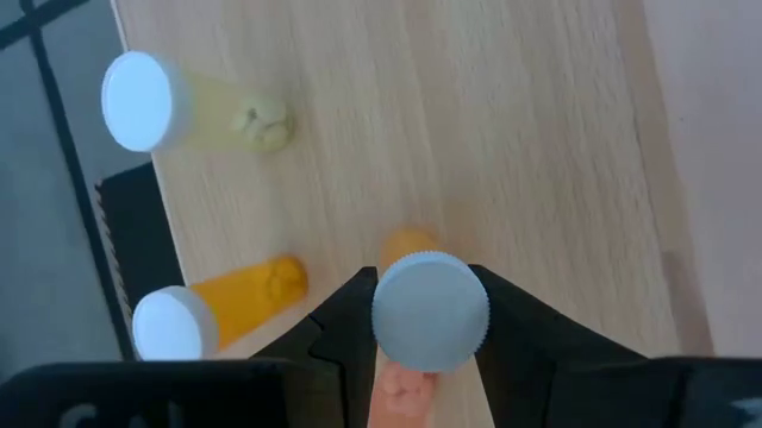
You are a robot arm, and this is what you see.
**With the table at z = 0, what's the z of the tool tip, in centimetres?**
3.6 cm.

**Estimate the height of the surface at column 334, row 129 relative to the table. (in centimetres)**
0.0 cm.

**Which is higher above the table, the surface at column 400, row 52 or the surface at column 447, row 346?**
The surface at column 447, row 346.

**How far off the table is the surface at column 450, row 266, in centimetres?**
5.9 cm.

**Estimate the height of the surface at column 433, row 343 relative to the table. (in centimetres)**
6.2 cm.

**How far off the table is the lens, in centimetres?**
14.0 cm.

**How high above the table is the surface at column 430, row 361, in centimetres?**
6.2 cm.

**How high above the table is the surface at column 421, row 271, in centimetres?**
6.1 cm.

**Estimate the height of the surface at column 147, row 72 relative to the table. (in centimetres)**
6.2 cm.

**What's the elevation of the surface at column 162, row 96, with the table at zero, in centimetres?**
6.2 cm.

